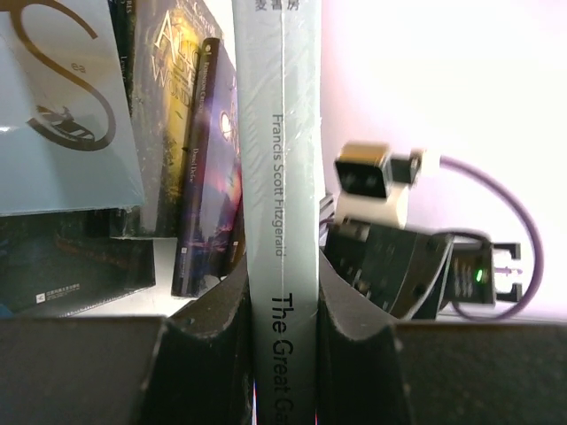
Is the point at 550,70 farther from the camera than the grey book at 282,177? Yep
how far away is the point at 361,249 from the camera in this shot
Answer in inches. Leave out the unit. 10.8
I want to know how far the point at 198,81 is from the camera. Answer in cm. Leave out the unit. 28.4
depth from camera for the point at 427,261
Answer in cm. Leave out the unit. 23.2
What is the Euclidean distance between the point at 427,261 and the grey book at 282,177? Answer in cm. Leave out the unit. 18.4
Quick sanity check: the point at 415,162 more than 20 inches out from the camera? Nope
